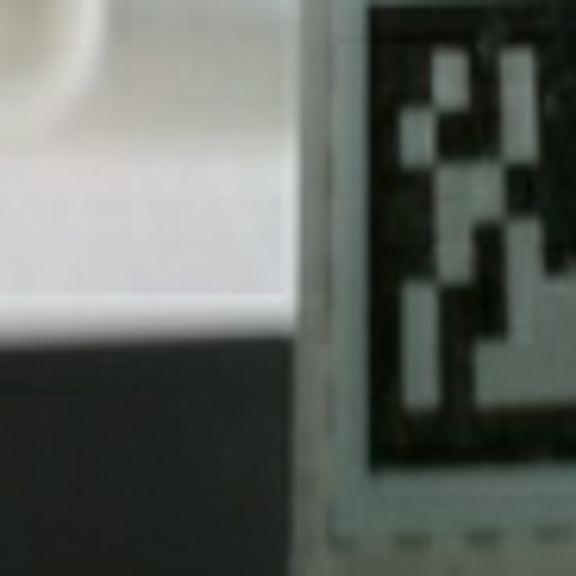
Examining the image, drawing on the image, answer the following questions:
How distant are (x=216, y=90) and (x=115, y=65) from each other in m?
0.02

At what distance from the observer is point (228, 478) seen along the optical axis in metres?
0.27

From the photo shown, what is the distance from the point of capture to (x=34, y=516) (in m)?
0.27

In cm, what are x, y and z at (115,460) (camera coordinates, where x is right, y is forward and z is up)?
(-4.3, 26.4, -2.4)

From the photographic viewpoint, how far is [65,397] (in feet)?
0.83

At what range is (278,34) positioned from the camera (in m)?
0.21

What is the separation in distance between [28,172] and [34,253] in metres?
0.01

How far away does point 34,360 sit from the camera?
247 millimetres

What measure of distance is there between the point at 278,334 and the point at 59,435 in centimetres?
5.5

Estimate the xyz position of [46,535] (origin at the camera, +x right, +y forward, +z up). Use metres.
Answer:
(-0.061, 0.273, -0.036)

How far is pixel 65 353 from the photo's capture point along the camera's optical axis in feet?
0.81

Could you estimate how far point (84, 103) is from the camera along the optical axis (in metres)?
0.19

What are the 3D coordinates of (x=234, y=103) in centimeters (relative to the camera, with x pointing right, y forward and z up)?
(-1.0, 19.7, 2.0)

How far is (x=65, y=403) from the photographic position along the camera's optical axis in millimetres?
254

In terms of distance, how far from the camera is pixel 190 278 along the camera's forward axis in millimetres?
201

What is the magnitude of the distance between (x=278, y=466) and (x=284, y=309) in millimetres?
66
